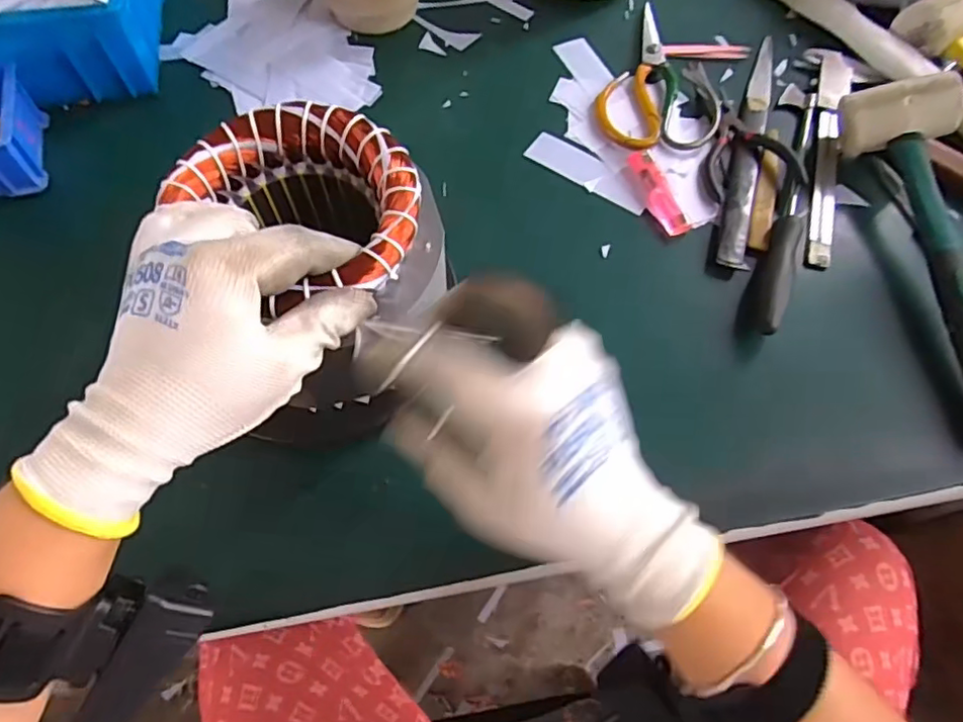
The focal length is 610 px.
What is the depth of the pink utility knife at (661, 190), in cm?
48.4
